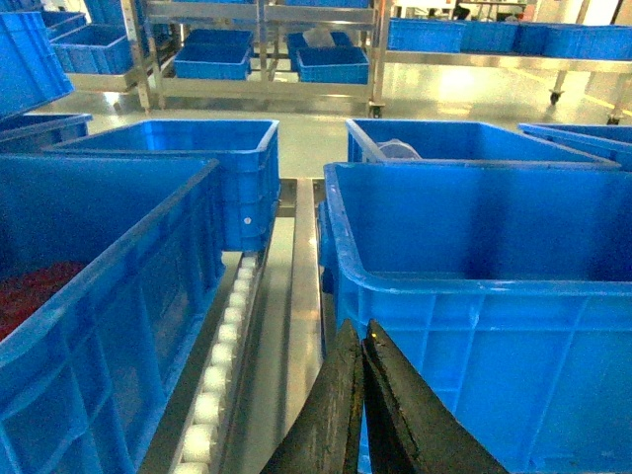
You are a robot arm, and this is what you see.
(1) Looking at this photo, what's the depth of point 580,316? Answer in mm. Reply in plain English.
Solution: Looking through the camera, point 580,316 is about 239 millimeters away.
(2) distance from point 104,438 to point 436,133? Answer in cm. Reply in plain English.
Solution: The straight-line distance between point 104,438 and point 436,133 is 91.2 centimeters.
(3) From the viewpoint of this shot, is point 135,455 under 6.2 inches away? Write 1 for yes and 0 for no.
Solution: 0
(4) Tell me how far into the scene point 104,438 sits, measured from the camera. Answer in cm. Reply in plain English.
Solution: Seen from the camera, point 104,438 lies at a depth of 25.8 centimeters.
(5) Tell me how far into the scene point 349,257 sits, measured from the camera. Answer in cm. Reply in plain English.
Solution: In this image, the depth of point 349,257 is roughly 25.9 centimeters.
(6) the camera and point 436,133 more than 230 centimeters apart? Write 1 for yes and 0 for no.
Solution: 0
